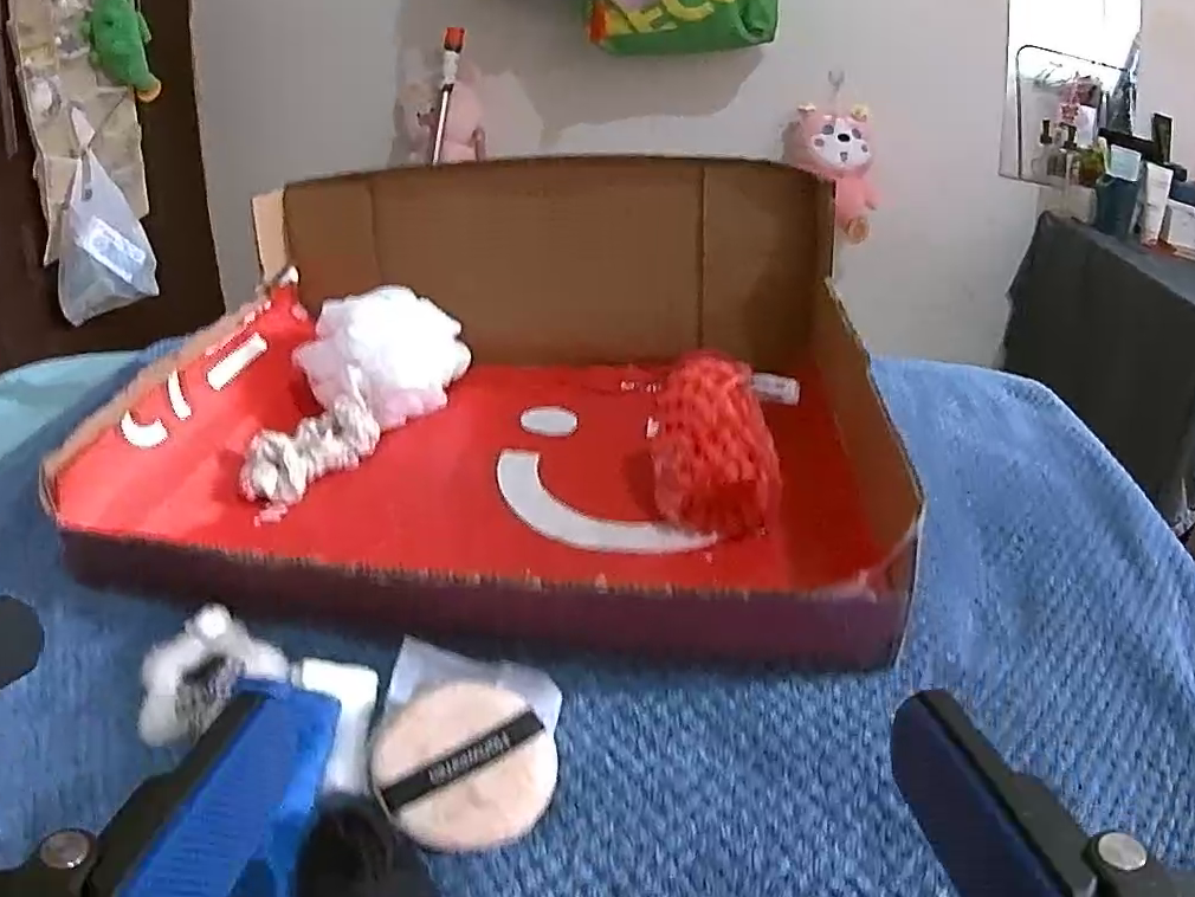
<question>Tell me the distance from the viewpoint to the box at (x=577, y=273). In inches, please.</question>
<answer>17.2 inches</answer>
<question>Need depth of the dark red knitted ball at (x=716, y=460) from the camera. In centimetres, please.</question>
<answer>28.9 centimetres</answer>
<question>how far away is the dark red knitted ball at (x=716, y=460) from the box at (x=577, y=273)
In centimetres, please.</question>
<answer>20.1 centimetres</answer>
